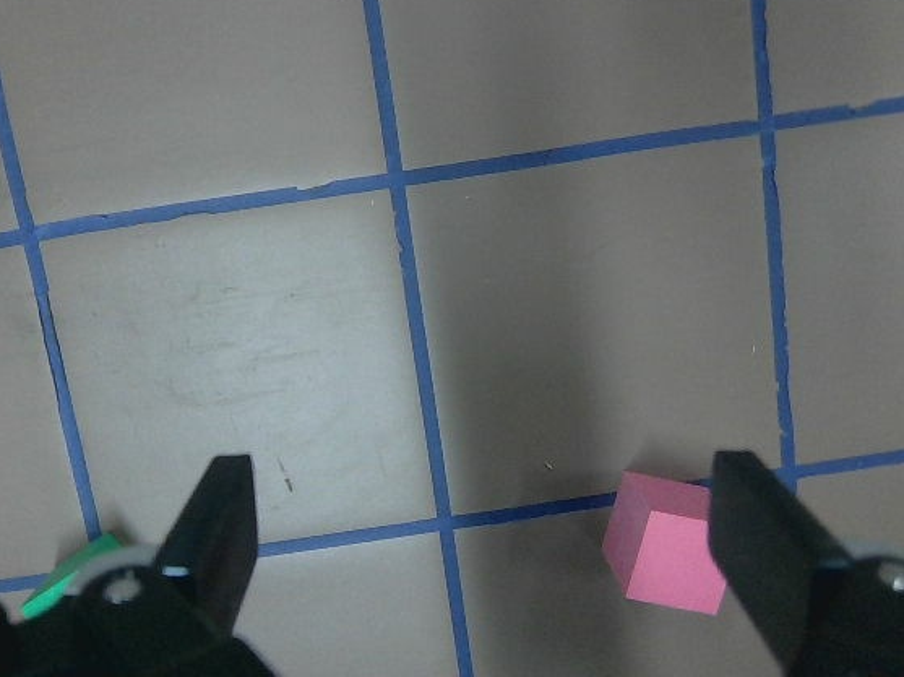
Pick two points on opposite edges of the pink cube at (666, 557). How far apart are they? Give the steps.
Physical size ~ 8.0 cm
Opposite edges: (657, 604), (681, 481)
Size in the image = sqrt((681 - 657)**2 + (604 - 481)**2) = 125 px
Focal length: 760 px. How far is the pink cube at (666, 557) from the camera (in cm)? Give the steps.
Depth = focal length * physical size / size in the image = 760 * 8.0 / 125 = 48.6 cm
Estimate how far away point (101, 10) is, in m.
0.46
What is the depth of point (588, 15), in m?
0.47
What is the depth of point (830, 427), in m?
0.52
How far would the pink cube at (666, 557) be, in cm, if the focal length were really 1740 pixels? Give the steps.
Depth = focal length * physical size / size in the image = 1740 * 8.0 / 125 = 111.4 cm
